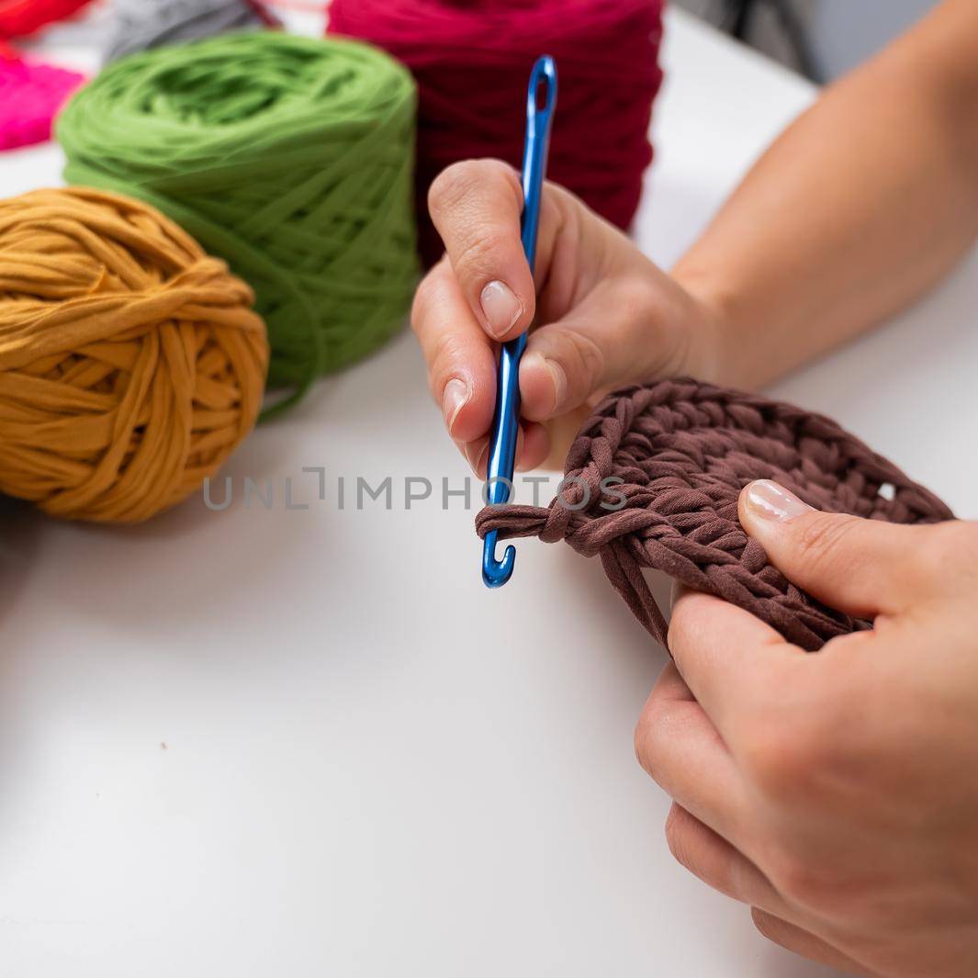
### How much is the distance from the blue crochet hook at x=514, y=345 to the green ball of yarn at x=269, y=176, in centimeters? Roughly is fine.
Roughly 11 cm.

### How much is the distance from the surface at x=885, y=732 to the mustard yellow ball of yarn at x=88, y=353, in centimeters? Roughly is fine.
Roughly 23 cm.

### How much is the distance from the surface at x=61, y=275 to the surface at x=158, y=3, in centimeters? Roughly is fine.
Roughly 26 cm.

### Check which of the surface at x=158, y=3 and the blue crochet hook is farther from the camera.
the surface at x=158, y=3

### the surface at x=227, y=741 further from lens than the surface at x=885, y=732
(yes/no)
yes

### distance from camera to the mustard yellow ball of yarn at x=88, y=353, in centimeters? Roughly is fine.
Its depth is about 36 cm.

### Does the green ball of yarn at x=269, y=176 fall at a range of less than 30 cm from the camera? (yes/no)
no

